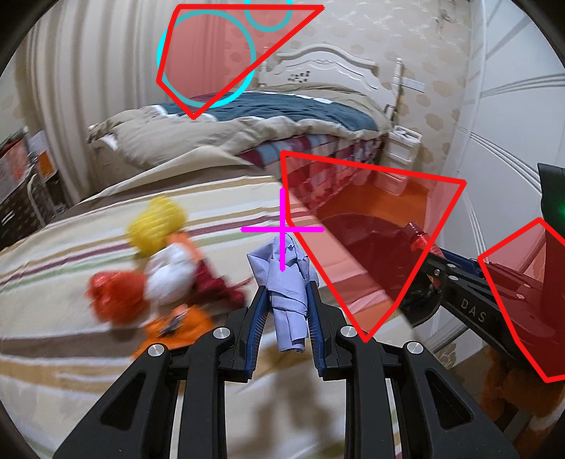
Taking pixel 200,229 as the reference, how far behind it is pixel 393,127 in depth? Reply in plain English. My estimate is 143.4 centimeters.
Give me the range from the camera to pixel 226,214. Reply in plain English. Roughly 29.1 centimeters.
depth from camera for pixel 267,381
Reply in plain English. Depth: 13.6 centimeters.
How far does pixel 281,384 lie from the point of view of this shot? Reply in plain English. It's 13.5 centimeters away.
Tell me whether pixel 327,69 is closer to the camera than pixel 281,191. No.
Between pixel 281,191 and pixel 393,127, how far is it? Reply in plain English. 191.7 centimeters
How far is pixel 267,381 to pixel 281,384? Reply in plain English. Roughly 1.1 centimeters in a straight line.
